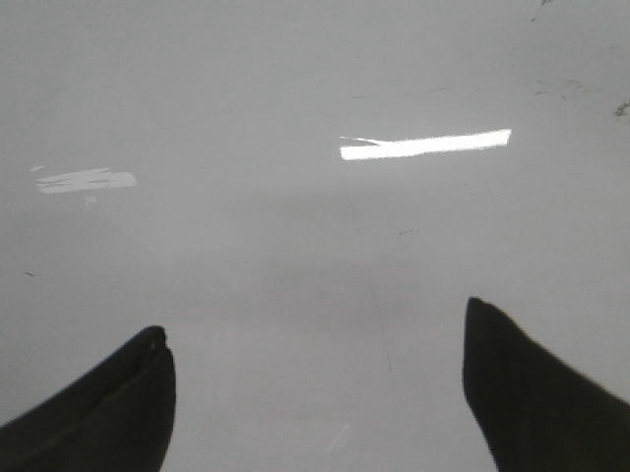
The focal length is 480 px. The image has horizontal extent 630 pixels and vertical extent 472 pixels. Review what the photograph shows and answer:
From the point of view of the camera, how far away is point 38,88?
14.67 inches

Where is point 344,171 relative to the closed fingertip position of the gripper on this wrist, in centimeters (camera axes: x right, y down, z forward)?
(2.0, -7.0, 23.3)

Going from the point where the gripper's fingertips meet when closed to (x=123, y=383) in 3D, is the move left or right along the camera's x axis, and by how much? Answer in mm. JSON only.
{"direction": "left", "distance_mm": 37}

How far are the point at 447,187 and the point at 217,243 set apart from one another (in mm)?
175

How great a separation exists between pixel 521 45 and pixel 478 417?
0.289m

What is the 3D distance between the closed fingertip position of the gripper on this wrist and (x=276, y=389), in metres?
0.282

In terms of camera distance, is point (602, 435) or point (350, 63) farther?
point (350, 63)

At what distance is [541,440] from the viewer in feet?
0.269

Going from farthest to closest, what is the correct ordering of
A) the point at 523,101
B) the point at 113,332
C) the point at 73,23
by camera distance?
1. the point at 113,332
2. the point at 73,23
3. the point at 523,101

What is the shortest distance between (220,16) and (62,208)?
195 millimetres

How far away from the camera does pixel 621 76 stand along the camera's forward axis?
1.053 ft

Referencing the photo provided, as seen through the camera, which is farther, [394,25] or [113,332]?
[113,332]

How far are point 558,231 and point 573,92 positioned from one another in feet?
0.306

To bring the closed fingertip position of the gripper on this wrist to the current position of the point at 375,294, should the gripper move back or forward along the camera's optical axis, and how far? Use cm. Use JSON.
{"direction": "forward", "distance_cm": 24.1}

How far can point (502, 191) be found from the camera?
1.109ft

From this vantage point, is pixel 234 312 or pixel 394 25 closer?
pixel 394 25

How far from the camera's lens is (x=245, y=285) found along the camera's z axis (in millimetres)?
371

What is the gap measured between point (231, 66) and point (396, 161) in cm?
13.6

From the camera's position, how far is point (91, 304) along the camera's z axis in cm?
39.6

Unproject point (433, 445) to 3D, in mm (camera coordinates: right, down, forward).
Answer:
(93, 170, 375)

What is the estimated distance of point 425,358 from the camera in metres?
0.360

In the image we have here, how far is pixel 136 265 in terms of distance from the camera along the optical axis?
15.11 inches

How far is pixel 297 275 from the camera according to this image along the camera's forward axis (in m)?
0.364

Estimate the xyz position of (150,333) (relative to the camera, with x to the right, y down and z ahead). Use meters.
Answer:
(-0.035, 0.024, 0.105)

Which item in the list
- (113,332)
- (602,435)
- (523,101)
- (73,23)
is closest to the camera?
(602,435)

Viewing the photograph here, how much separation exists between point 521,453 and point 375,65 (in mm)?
291

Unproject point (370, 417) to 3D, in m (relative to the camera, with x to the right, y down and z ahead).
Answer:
(0.045, 0.148, 0.373)
